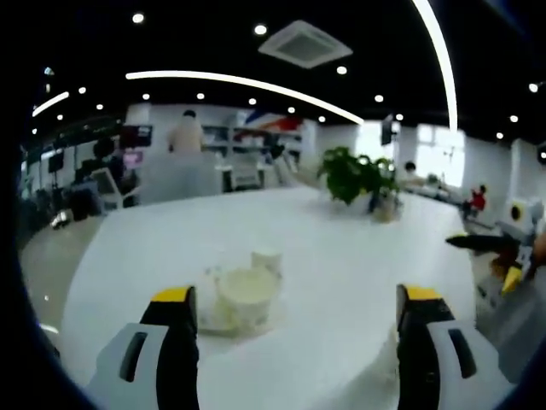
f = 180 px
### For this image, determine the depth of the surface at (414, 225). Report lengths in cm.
70.9 centimetres

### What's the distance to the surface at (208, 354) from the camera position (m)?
0.167 metres

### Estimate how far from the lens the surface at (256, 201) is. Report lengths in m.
0.928 metres

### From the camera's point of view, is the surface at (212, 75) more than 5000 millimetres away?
no

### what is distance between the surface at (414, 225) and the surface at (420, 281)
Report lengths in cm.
46.7 centimetres

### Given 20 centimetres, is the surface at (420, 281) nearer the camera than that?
no

